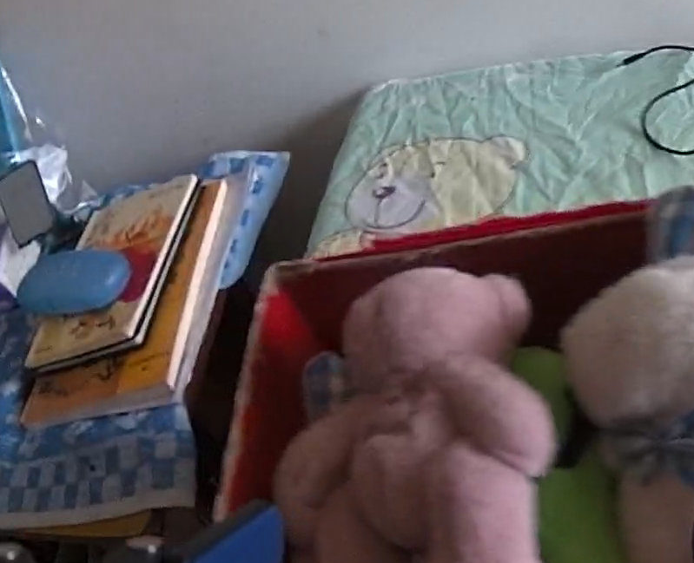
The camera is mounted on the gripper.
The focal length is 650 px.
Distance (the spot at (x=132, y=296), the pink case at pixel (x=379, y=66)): No pink case in view.
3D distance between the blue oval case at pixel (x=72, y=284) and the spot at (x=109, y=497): 19.5 cm.
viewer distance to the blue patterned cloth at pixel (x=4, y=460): 50.8 cm.
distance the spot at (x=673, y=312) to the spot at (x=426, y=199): 35.0 cm.
